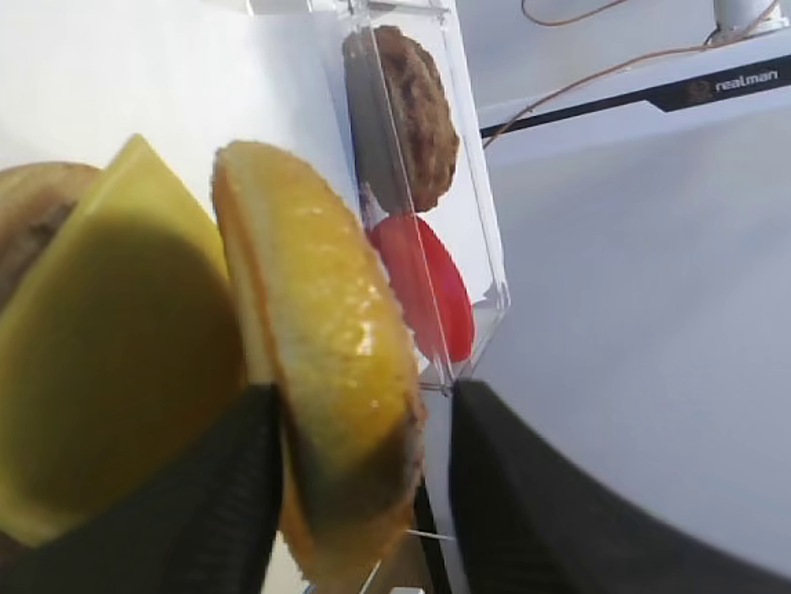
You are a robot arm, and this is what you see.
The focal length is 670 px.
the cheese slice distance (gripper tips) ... 6.2 cm
